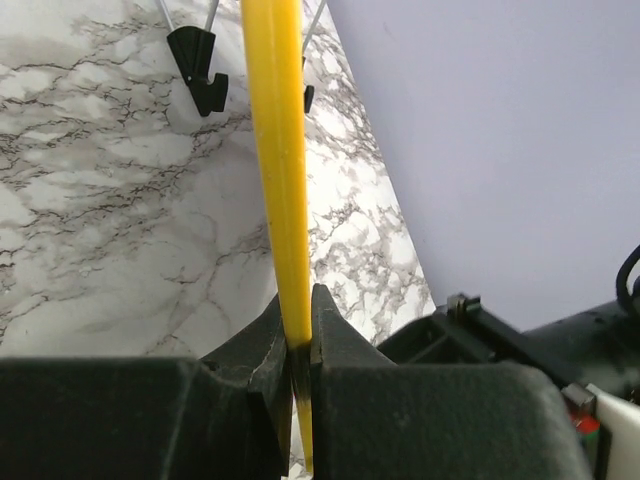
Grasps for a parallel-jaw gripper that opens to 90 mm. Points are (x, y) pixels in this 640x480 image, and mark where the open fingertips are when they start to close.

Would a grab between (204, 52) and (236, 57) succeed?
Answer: No

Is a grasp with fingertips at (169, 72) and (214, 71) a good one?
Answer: Yes

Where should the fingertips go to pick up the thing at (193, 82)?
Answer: [[178, 74], [209, 74]]

